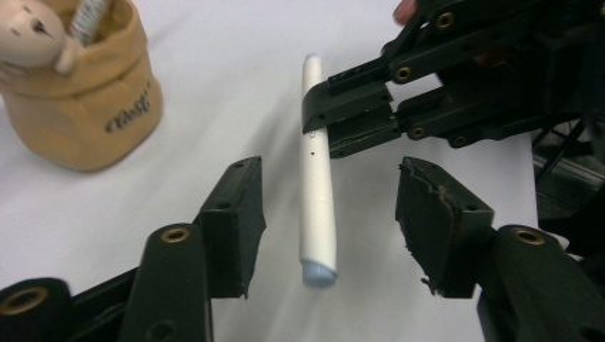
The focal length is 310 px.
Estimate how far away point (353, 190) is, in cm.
21.8
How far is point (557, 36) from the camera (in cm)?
11.0
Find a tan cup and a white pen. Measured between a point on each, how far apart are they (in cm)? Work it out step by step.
Tan cup: at (84, 113), depth ≈ 16.0 cm
White pen: at (318, 225), depth ≈ 10.2 cm
Offset in the image plane ≈ 12.8 cm
Depth offset = 16.0 − 10.2 = 5.8 cm
Total distance = √(offset in the image plane² + depth offset²) = √(12.8² + 5.8²) = 14.1 cm
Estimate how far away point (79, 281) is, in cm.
15.9
